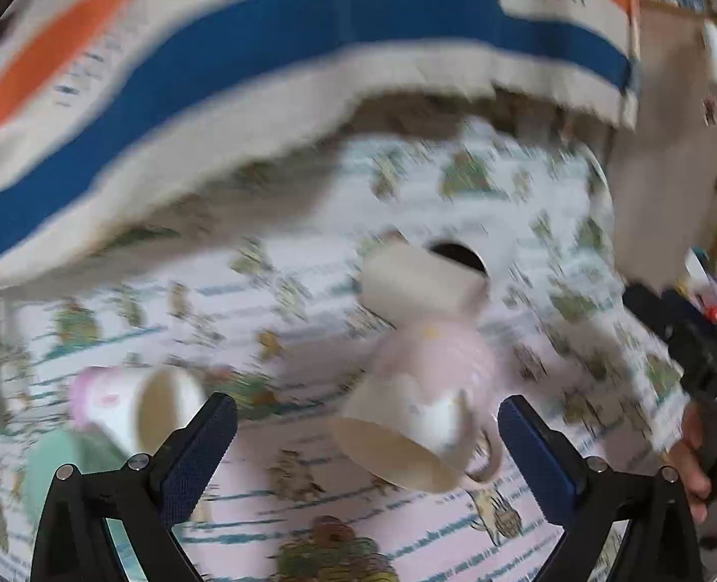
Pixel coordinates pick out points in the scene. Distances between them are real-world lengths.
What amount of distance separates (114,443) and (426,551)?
0.211 metres

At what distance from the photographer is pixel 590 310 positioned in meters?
0.316

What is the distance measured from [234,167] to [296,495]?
8.60 inches

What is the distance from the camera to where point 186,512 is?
6.1 cm

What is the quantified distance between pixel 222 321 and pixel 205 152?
0.635ft

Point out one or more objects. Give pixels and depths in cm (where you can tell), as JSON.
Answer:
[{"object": "beige square cup", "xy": [418, 281], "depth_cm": 25.4}, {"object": "mint-green cup", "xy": [45, 461]}, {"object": "small white-and-pink cup", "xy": [135, 408], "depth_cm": 14.1}, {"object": "handle", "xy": [495, 452], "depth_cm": 19.0}]

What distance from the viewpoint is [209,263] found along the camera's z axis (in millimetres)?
295

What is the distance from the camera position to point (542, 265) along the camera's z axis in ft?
1.349

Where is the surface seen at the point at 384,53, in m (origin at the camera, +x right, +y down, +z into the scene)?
(0.021, -0.205, 0.209)

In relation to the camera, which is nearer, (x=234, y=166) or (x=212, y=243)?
(x=234, y=166)

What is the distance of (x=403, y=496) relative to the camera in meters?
0.173

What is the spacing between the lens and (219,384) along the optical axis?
245 millimetres

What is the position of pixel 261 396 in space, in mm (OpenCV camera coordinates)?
(-81, 87, 239)

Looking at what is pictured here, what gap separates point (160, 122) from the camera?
13.7 cm

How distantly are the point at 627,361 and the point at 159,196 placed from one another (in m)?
0.465

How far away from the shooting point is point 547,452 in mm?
66

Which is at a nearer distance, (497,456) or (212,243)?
(497,456)
